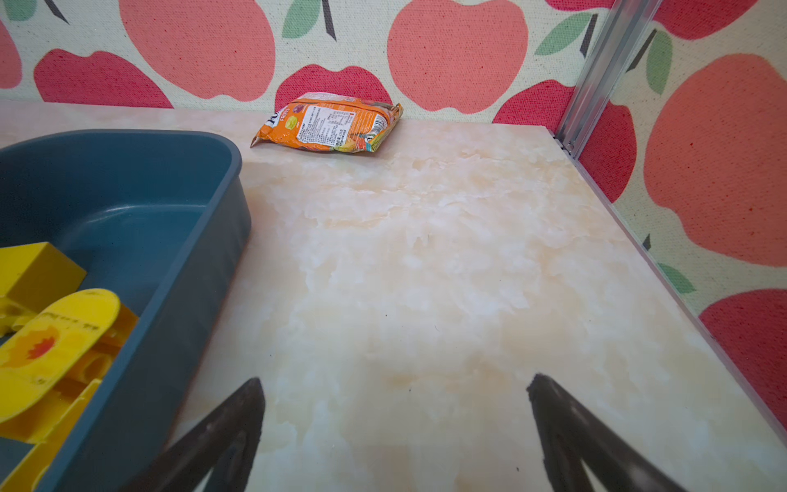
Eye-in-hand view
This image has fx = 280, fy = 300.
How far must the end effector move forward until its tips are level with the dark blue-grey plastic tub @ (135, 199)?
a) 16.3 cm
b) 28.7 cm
a
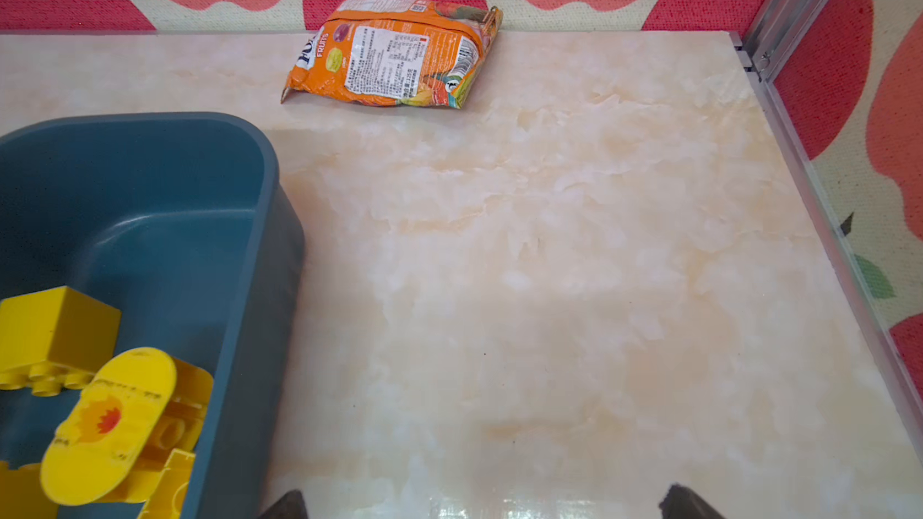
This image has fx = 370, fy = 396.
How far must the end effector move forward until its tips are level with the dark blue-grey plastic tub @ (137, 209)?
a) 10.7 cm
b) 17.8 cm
b
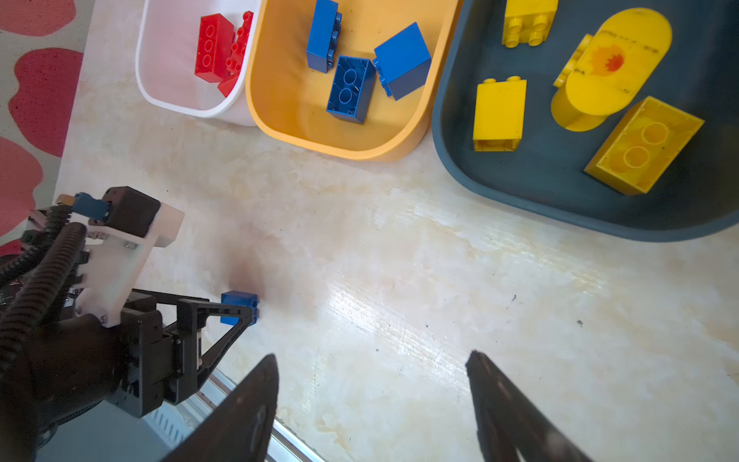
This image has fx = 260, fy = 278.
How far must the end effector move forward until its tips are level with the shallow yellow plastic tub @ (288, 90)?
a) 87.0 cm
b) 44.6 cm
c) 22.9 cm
c
